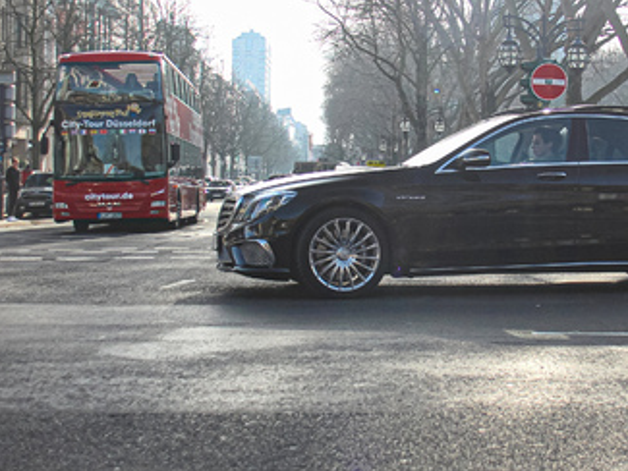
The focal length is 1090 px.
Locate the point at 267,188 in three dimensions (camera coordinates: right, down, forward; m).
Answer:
(-0.38, -0.40, 9.14)

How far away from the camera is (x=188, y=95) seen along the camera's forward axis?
98.6 ft

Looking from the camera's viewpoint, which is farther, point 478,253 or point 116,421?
point 478,253

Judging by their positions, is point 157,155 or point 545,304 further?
point 157,155

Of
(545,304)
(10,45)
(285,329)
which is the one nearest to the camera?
(285,329)

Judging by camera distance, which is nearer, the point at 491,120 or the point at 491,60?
the point at 491,120

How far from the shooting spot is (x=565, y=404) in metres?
4.46

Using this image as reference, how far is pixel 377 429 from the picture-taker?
160 inches

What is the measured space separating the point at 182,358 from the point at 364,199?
3314 mm

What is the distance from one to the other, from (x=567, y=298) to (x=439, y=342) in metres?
2.82

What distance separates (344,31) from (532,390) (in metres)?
39.6

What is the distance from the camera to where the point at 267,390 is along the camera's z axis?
4.86 metres

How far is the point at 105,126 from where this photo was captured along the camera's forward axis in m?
23.8

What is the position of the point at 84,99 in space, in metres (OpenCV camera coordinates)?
(-4.89, -2.93, 23.77)

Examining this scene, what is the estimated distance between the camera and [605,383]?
491cm

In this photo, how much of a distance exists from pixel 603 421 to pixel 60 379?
2504 mm

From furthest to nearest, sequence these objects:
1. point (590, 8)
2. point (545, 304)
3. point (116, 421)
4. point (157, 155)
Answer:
1. point (590, 8)
2. point (157, 155)
3. point (545, 304)
4. point (116, 421)

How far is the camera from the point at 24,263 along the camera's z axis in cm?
1301

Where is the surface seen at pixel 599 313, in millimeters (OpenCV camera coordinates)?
(2024, 557, 7563)

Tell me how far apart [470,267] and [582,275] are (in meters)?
2.74

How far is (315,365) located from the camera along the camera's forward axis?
5487 millimetres

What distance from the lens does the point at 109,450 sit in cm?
386

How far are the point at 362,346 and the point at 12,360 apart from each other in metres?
1.83
